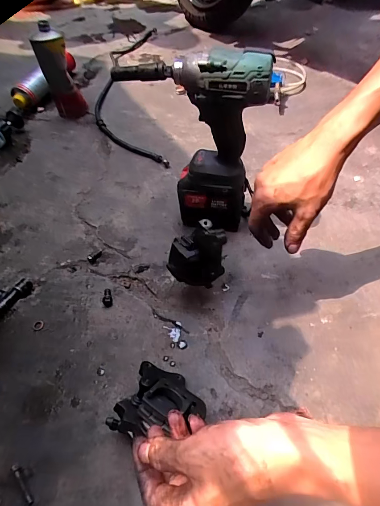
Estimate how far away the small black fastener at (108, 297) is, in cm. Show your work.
Edges: (107, 288), (107, 308)
Actual size ≈ 3.0 cm
Size in pixels = 308 − 288 = 20 px
Focal length ≈ 330 px
Depth = focal length × actual size ÷ size in pixels = 330 × 3.0 ÷ 20 = 49.5 cm
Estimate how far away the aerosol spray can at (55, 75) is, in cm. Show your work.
Edges: (39, 20), (76, 119)
Actual size ≈ 26.4 cm
Size in pixels = √((76 − 39)² + (119 − 20)²) = 106 px
Depth = focal length × actual size ÷ size in pixels = 330 × 26.4 ÷ 106 = 82.2 cm
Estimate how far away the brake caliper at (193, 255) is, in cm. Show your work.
Edges: (199, 223), (199, 286)
Actual size ≈ 8.9 cm
Size in pixels = 286 − 223 = 63 px
Depth = focal length × actual size ÷ size in pixels = 330 × 8.9 ÷ 63 = 46.6 cm
